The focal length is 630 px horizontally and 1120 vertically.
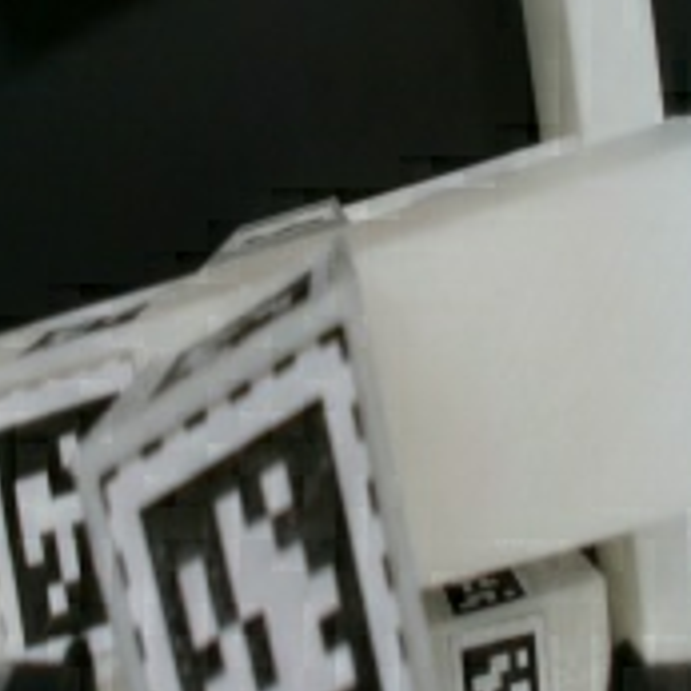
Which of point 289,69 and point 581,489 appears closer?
point 581,489

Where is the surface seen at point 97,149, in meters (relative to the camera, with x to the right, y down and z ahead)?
(-0.073, -0.032, 0.182)

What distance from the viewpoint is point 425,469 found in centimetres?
9.5

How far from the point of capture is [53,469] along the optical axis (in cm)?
9.2

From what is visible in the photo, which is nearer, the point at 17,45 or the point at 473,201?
the point at 473,201

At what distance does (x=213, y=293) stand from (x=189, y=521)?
0.032 metres

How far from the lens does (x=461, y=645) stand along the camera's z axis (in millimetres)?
161

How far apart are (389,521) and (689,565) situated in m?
0.137

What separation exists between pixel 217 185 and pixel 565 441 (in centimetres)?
11.9

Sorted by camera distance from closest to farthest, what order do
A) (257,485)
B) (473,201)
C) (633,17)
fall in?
(257,485)
(473,201)
(633,17)

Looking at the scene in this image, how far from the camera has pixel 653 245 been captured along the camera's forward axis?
9.3 centimetres

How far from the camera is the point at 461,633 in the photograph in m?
0.161

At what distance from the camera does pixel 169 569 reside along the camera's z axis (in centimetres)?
6.3

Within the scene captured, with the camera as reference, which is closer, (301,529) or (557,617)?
(301,529)

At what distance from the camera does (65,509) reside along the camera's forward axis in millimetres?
92

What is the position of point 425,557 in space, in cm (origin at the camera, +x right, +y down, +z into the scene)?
(1.2, 1.8, 9.6)

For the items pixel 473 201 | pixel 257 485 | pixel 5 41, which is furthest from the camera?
pixel 5 41

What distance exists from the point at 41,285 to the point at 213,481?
14.6 centimetres

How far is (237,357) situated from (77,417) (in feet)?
0.132

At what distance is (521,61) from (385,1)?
4.0 centimetres

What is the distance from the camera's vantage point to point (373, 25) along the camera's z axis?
18.2 cm

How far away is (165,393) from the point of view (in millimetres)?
63

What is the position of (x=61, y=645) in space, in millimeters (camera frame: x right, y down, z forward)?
(-44, 26, 95)
